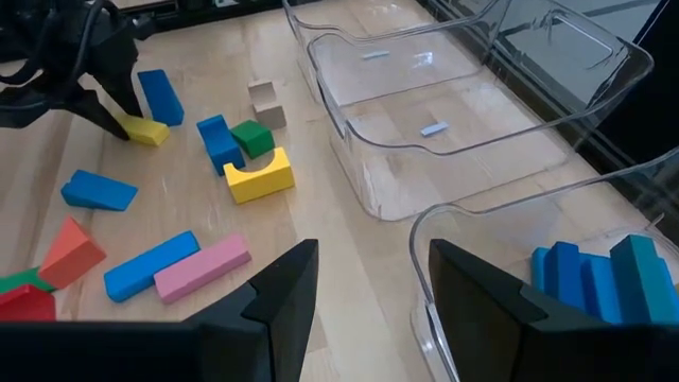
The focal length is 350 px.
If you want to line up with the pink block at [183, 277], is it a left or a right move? left
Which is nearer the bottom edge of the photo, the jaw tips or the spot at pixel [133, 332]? the spot at pixel [133, 332]
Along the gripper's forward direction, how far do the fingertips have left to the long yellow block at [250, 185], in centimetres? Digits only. 20.9
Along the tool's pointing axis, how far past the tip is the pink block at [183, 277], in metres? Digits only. 0.139
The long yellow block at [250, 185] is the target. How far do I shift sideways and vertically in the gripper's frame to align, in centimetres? 9.7 left, 5.2 down
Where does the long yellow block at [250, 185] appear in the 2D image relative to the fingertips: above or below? above
